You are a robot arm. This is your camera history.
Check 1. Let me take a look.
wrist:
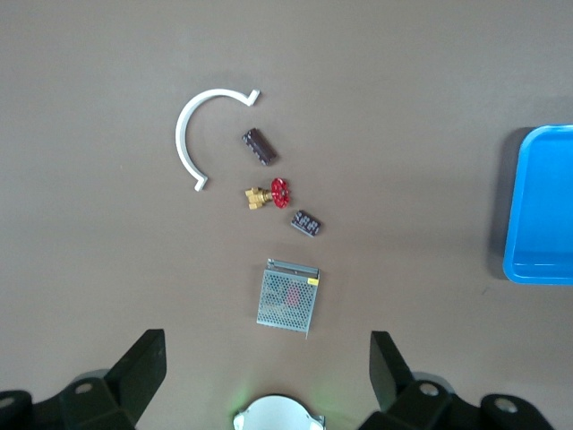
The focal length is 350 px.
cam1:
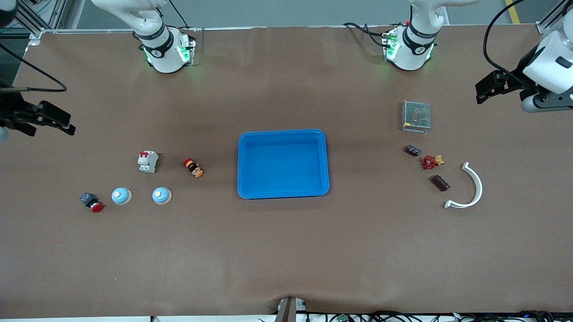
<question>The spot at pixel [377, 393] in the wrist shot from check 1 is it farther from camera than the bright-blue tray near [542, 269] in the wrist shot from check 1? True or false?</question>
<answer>False.</answer>
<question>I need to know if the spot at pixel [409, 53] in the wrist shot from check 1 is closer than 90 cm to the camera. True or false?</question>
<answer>True.</answer>
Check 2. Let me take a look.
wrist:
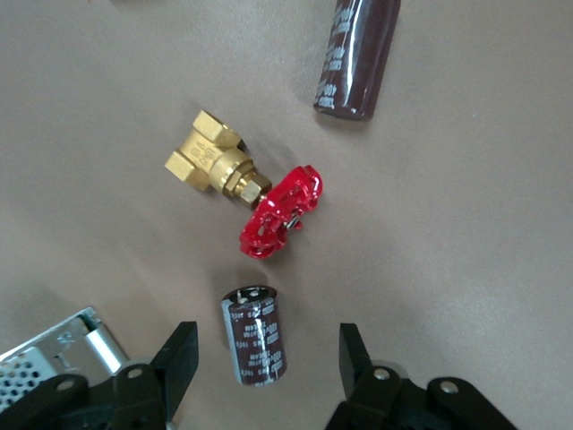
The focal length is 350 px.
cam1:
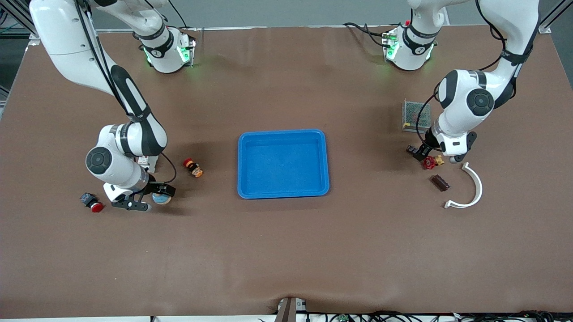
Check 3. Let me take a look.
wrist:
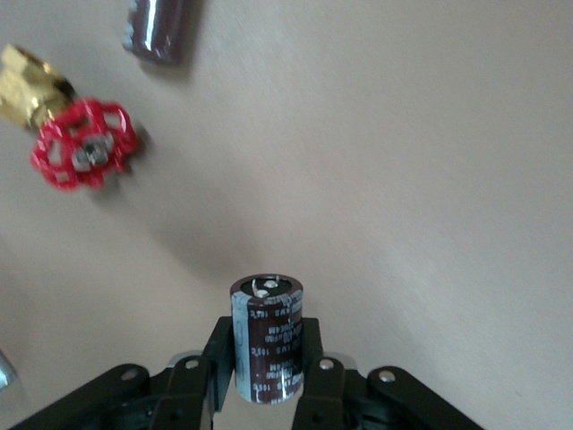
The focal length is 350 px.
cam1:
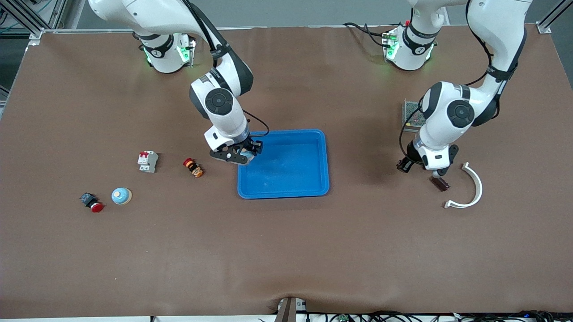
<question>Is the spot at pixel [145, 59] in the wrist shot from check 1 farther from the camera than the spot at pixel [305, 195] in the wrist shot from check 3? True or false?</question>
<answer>True.</answer>
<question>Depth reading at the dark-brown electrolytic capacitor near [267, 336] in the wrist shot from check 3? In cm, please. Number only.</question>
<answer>13.3</answer>
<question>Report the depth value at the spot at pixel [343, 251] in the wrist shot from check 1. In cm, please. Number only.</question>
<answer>63.9</answer>
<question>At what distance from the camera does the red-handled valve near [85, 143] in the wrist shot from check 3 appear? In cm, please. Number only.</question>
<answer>16.2</answer>
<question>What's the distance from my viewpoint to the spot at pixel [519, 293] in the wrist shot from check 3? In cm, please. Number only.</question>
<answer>22.5</answer>
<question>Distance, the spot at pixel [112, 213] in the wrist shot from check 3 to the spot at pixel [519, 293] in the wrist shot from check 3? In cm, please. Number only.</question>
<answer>26.3</answer>
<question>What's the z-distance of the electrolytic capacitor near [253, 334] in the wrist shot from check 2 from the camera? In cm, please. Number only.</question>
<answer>17.8</answer>
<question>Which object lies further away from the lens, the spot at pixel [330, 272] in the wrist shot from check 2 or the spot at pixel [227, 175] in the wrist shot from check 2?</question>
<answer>spot at pixel [330, 272] in the wrist shot from check 2</answer>
